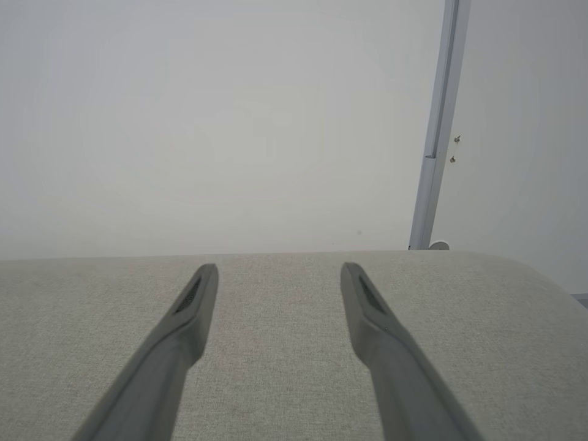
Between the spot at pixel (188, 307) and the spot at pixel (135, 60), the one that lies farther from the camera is the spot at pixel (135, 60).
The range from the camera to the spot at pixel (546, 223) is 681 millimetres.
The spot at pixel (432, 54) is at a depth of 514 millimetres.
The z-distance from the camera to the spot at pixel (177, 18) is 462 millimetres.
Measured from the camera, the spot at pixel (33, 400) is 228 millimetres away.
